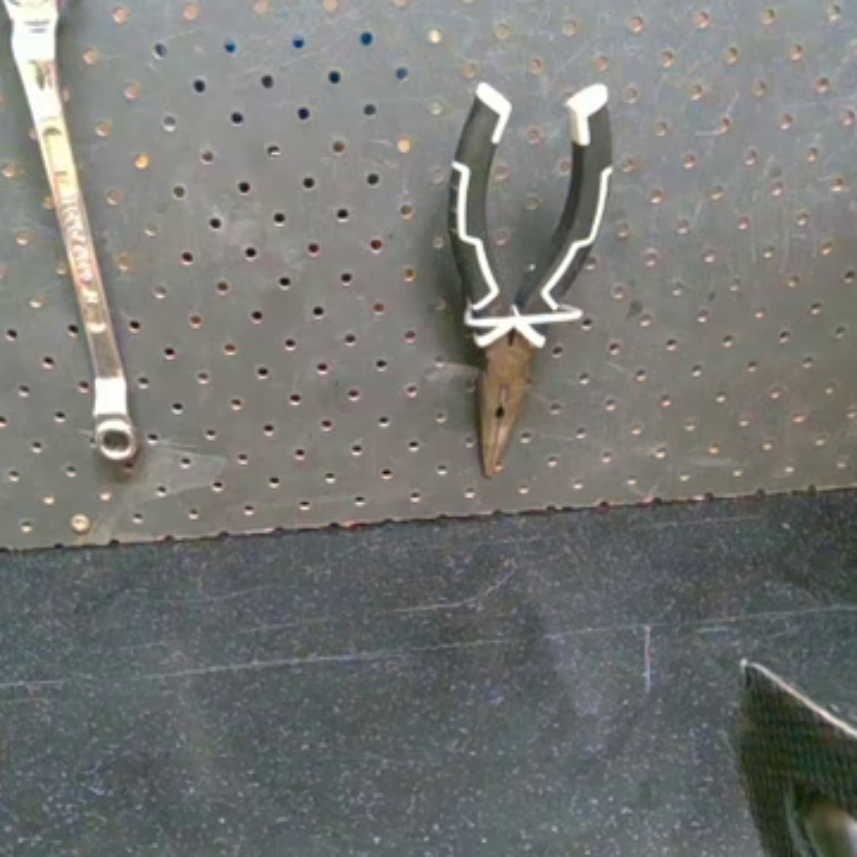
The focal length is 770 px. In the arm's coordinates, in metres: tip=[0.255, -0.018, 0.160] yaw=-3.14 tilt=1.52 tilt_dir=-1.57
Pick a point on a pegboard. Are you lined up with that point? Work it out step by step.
Pegboard: at (848, 329)
Where the gripper would land, going straight down: below the picture
Offset right in the picture ≈ 0.208 m
Offset up in the picture ≈ 0.270 m
Picture right, in the arm's axes = (cos(yaw), sin(yaw)) = (cos(-3.14), sin(-3.14)) = (-1.000, -0.002)
Picture up, in the arm's axes = (-sin(yaw), cos(yaw)) = (0.002, -1.000)
Move = offset right × picture right + offset up × picture up = 0.208 × (-1.000, -0.002) + 0.270 × (0.002, -1.000) = (-0.207, -0.270) m
Target = tip + move = (0.255, -0.018) + (-0.207, -0.270) = (0.048, -0.288) m
Length of the move = √((-0.207)² + (-0.270)²) = 0.340 m
Lined up (within 0.02 m)? 0.340 ≥ 0.02, so no
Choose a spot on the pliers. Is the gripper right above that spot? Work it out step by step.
Pliers: at (505, 313)
Where the gripper would land, going straight down: below the picture
Offset right in the picture ≈ 0.052 m
Offset up in the picture ≈ 0.250 m
Picture right, in the arm's axes = (cos(yaw), sin(yaw)) = (cos(-3.14), sin(-3.14)) = (-1.000, -0.002)
Picture up, in the arm's axes = (-sin(yaw), cos(yaw)) = (0.002, -1.000)
Move = offset right × picture right + offset up × picture up = 0.052 × (-1.000, -0.002) + 0.250 × (0.002, -1.000) = (-0.051, -0.250) m
Target = tip + move = (0.255, -0.018) + (-0.051, -0.250) = (0.204, -0.268) m
Length of the move = √((-0.051)² + (-0.250)²) = 0.255 m
Lined up (within 0.02 m)? 0.255 ≥ 0.02, so no
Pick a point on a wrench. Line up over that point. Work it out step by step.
Wrench: at (51, 127)
Where the gripper would land, going straight down: below the picture
Offset right in the picture ≈ -0.121 m
Offset up in the picture ≈ 0.226 m
Picture right, in the arm's axes = (cos(yaw), sin(yaw)) = (cos(-3.14), sin(-3.14)) = (-1.000, -0.002)
Picture up, in the arm's axes = (-sin(yaw), cos(yaw)) = (0.002, -1.000)
Move = offset right × picture right + offset up × picture up = -0.121 × (-1.000, -0.002) + 0.226 × (0.002, -1.000) = (0.121, -0.226) m
Target = tip + move = (0.255, -0.018) + (0.121, -0.226) = (0.376, -0.244) m
Length of the move = √(0.121² + (-0.226)²) = 0.256 m
Lined up to begin with (within 0.02 m)? 0.256 ≥ 0.02, so no
